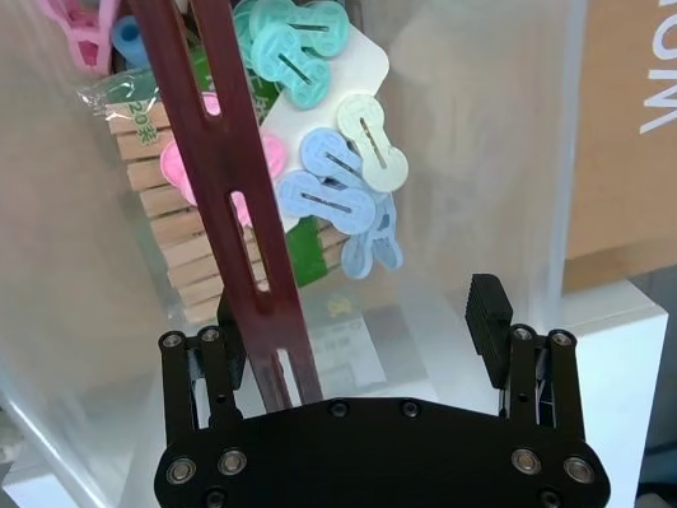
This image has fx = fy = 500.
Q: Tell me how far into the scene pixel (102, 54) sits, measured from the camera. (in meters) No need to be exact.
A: 0.23 m
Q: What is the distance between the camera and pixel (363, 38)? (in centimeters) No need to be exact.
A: 25 cm
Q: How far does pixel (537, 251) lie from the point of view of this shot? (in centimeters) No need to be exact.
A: 35 cm
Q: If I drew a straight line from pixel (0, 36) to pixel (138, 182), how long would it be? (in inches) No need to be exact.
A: 4 in
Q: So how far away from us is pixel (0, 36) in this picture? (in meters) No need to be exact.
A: 0.23 m
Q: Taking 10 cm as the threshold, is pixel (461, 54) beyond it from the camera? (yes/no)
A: yes
